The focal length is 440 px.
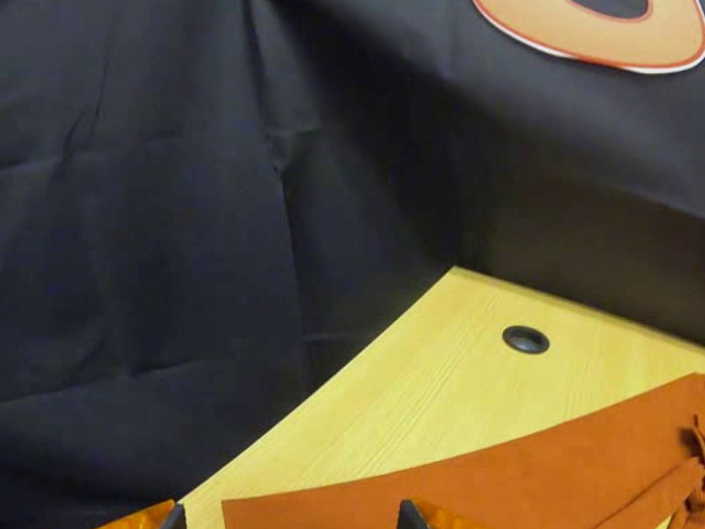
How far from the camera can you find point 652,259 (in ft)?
1.452

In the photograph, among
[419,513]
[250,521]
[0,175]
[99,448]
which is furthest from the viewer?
[99,448]

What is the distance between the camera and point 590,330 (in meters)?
0.473

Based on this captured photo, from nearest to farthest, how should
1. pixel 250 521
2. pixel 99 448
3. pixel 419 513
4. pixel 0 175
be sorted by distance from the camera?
pixel 419 513
pixel 250 521
pixel 0 175
pixel 99 448

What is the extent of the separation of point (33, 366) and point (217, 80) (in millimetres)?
485

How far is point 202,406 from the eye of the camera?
0.590 metres

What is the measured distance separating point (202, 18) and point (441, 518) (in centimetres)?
58.1

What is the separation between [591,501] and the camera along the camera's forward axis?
219 millimetres

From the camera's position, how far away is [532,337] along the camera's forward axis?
1.472 feet

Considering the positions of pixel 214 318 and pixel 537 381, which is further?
pixel 214 318

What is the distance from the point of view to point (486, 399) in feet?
1.129

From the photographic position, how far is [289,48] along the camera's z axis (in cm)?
50.1

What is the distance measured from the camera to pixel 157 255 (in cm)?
50.9

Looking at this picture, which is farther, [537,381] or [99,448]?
[99,448]

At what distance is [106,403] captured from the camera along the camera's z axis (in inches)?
20.09

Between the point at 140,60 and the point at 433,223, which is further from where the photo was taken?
the point at 433,223

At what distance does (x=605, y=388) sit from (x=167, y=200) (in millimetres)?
539

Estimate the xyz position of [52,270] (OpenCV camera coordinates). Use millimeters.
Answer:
(-361, -7, 436)

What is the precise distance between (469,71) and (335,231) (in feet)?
1.051

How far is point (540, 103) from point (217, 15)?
391 mm

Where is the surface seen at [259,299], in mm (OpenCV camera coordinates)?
(-131, 54, 600)

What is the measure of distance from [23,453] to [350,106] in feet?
2.417

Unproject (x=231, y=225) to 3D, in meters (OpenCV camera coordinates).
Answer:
(-0.156, -0.061, 0.550)
